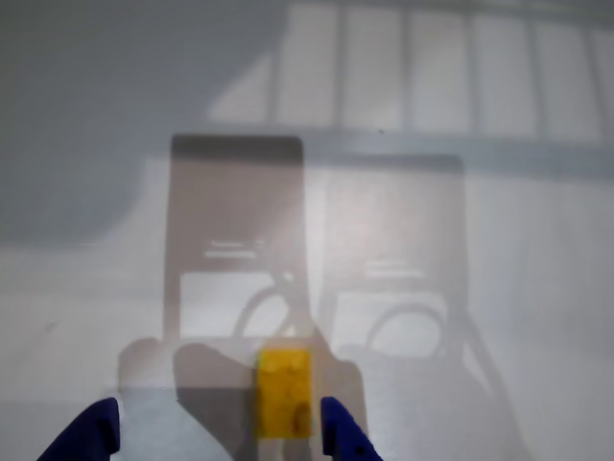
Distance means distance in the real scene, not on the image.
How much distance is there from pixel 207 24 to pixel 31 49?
0.09 meters

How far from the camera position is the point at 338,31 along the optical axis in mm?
161

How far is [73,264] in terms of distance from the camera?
0.14 meters

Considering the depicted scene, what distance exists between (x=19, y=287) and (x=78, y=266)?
2.6 centimetres

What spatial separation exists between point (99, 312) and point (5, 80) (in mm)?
122

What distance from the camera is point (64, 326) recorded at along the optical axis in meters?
0.13

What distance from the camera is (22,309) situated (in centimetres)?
13.5

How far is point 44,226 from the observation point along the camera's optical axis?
0.14m

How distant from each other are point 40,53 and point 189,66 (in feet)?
0.24

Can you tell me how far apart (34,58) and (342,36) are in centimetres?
14.9

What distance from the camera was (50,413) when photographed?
128 millimetres

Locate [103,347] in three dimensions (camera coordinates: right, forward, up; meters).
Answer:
(-0.080, 0.133, -0.044)

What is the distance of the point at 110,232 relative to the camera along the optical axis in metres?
0.14

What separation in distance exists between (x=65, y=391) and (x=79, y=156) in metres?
0.10

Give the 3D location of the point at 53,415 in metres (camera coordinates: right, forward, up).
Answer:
(-0.098, 0.128, -0.070)

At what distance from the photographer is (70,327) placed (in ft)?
0.44

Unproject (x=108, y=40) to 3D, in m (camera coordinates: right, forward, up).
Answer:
(-0.094, 0.158, 0.093)

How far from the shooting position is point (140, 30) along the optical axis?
0.522ft
